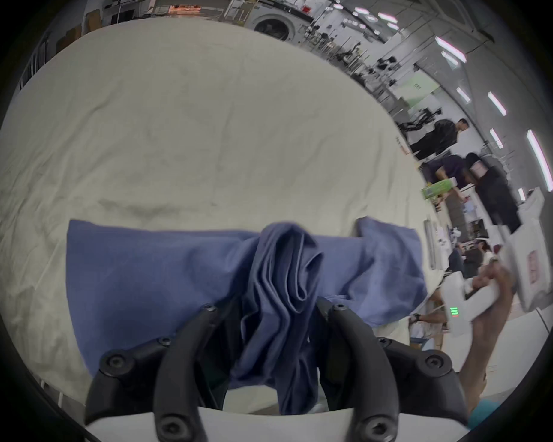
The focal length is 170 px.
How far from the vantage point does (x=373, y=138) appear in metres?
0.482

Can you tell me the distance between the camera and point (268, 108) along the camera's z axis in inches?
10.23

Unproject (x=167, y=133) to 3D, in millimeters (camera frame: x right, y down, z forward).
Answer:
(-134, -109, 164)

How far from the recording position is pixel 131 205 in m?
0.126

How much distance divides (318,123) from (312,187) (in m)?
0.179

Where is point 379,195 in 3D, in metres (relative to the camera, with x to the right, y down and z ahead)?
(0.240, -0.060, 0.350)

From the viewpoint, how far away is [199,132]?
184mm

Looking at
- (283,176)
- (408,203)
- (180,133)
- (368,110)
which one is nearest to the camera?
(180,133)

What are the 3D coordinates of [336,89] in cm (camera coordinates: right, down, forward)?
(23.2, -51.5, 50.9)

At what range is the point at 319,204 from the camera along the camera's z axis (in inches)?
9.62

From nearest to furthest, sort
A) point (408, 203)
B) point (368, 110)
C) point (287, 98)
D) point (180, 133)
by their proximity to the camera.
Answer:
1. point (180, 133)
2. point (287, 98)
3. point (408, 203)
4. point (368, 110)

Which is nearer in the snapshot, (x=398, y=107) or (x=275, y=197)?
(x=275, y=197)

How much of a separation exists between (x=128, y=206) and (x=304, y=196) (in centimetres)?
21.6

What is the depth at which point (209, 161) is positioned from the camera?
0.595ft

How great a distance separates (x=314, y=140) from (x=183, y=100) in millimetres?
233

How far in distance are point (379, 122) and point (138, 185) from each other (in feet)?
2.977

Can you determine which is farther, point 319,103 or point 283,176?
point 319,103

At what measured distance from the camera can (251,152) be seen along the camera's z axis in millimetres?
215

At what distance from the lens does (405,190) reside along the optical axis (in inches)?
19.24

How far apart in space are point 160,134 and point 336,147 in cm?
31.3

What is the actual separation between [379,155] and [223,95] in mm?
468

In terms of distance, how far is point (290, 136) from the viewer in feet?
0.857

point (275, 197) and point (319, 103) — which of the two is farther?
point (319, 103)
